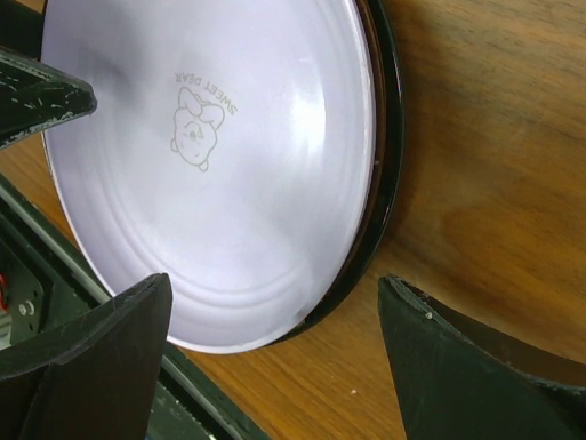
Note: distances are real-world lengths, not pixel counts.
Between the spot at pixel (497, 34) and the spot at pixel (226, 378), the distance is 22.9 centimeters.
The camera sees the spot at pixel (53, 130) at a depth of 24.4 centimeters.
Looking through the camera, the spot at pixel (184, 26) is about 19.8 centimeters away.
